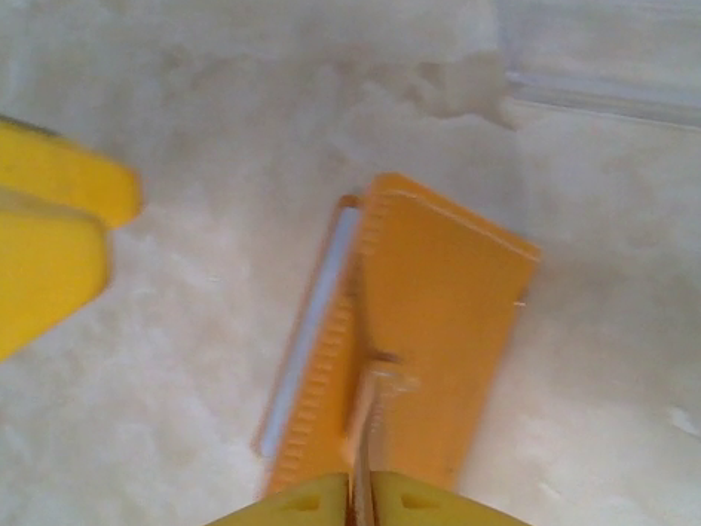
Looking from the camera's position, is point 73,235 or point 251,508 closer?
point 251,508

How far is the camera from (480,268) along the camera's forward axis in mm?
148

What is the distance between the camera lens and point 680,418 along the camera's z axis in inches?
6.52

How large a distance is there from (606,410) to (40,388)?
25.9cm

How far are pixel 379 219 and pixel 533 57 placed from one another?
0.111 meters

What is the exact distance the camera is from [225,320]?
0.797ft

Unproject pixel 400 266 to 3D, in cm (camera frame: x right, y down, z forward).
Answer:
(1.1, 0.1, 13.2)

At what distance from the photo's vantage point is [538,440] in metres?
0.182

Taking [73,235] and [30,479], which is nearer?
[73,235]

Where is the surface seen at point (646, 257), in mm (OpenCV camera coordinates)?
(89, -1, 176)

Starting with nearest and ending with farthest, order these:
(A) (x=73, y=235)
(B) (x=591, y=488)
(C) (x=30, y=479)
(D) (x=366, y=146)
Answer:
(A) (x=73, y=235)
(B) (x=591, y=488)
(D) (x=366, y=146)
(C) (x=30, y=479)

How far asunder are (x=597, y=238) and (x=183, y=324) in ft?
0.553

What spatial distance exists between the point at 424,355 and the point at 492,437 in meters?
0.062

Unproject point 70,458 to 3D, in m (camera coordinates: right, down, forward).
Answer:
(-0.132, 0.092, 0.271)

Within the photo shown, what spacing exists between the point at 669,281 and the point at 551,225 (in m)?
0.038

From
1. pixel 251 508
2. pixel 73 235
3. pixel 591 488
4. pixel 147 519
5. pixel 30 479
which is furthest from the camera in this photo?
pixel 30 479

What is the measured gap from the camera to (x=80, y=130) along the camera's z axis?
0.990ft

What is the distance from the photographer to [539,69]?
0.653ft

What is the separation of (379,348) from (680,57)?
0.438 feet

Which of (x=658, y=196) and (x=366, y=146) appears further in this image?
(x=366, y=146)

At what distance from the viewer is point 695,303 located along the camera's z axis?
0.168 m

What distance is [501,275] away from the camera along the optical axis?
6.05 inches

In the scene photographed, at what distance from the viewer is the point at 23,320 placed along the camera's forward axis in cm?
10.3
